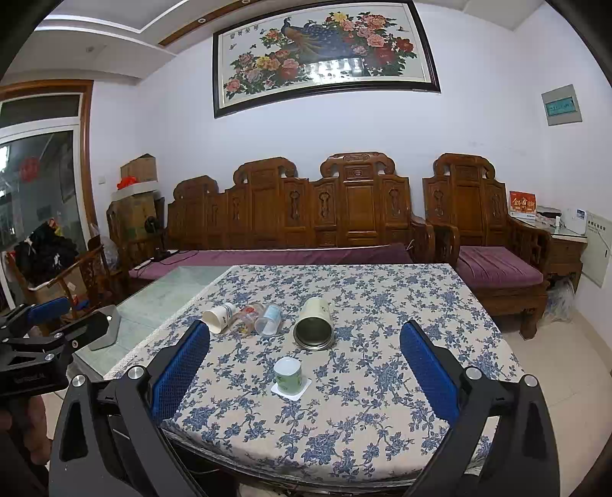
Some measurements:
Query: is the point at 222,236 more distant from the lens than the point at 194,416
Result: yes
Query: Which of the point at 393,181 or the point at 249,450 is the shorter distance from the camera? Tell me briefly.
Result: the point at 249,450
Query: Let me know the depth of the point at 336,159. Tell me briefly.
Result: It's 1.5 metres away.
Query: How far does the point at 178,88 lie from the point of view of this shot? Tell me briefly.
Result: That's 1.6 metres.
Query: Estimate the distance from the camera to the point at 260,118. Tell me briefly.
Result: 1.6 metres.
